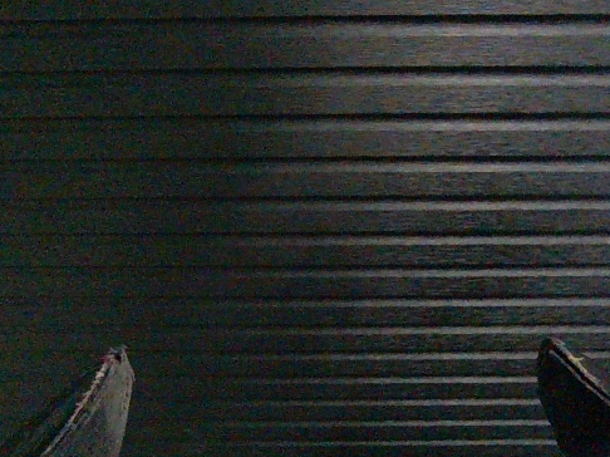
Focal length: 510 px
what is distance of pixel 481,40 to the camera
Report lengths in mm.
Somewhere near 245 mm.
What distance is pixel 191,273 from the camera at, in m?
0.299 m, roughly.
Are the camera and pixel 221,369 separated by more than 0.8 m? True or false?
false
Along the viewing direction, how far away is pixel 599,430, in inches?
Maybe 3.2 in.
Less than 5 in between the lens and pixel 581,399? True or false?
true
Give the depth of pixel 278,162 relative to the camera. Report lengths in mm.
I'd estimate 274 mm.
